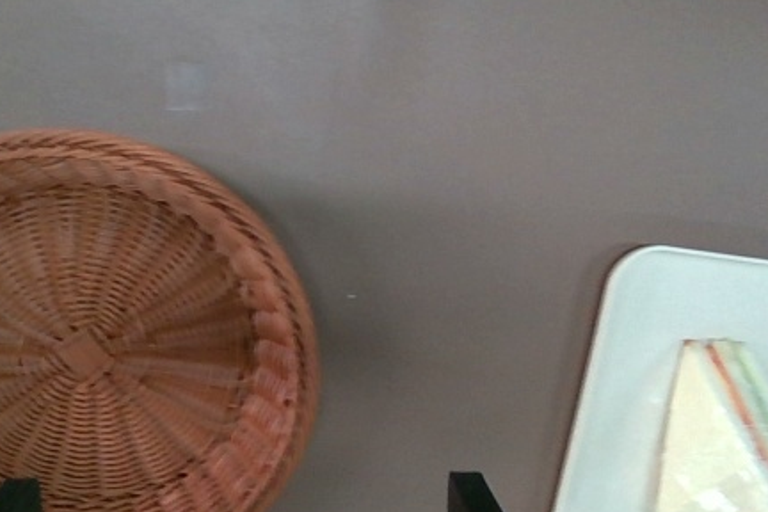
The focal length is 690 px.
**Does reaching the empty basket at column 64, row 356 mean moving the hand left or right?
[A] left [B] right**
[A] left

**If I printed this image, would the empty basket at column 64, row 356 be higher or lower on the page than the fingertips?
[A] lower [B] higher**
[B] higher

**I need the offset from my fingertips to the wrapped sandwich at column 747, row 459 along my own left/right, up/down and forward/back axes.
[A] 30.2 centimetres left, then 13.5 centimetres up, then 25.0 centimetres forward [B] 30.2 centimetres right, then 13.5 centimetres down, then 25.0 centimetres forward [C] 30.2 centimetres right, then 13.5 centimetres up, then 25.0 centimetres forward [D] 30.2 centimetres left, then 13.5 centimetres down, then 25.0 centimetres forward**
[B] 30.2 centimetres right, then 13.5 centimetres down, then 25.0 centimetres forward

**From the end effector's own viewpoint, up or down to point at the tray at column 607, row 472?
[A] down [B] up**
[A] down

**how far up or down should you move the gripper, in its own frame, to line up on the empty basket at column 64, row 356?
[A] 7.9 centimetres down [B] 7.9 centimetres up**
[A] 7.9 centimetres down

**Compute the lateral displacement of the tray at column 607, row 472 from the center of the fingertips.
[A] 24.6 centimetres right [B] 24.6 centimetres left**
[A] 24.6 centimetres right

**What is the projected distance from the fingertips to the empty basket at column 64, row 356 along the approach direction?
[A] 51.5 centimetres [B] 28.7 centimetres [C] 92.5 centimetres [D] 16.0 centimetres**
[B] 28.7 centimetres

